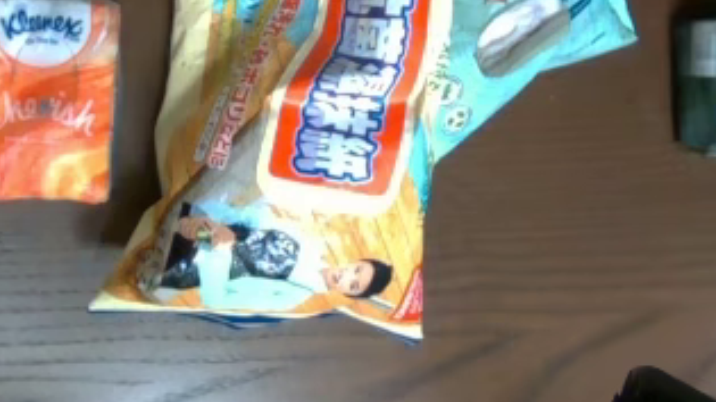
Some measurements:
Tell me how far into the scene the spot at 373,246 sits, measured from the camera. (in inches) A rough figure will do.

11in

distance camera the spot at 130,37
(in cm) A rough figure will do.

28cm

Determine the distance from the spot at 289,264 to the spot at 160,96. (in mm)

89mm

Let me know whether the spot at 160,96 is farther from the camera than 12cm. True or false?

true

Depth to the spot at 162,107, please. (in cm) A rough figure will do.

28cm

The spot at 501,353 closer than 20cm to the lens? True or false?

false

